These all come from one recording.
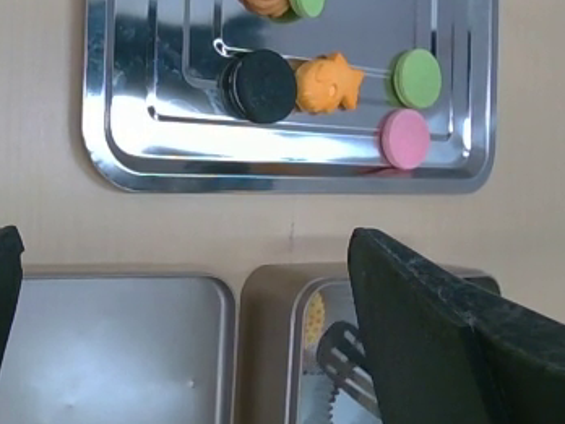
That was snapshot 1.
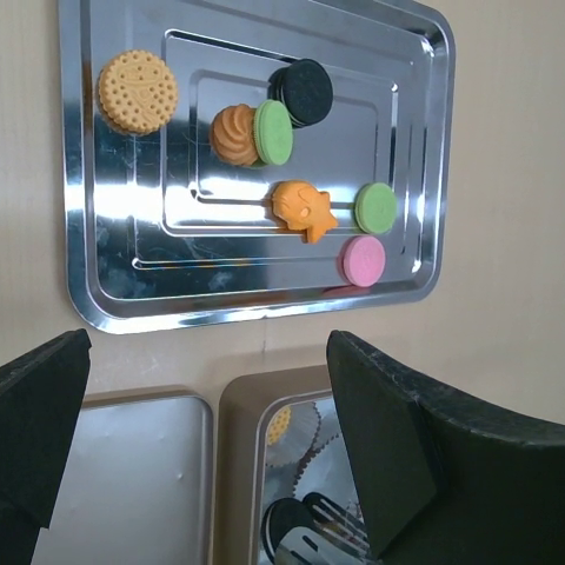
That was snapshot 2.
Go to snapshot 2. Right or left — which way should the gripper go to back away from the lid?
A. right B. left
A. right
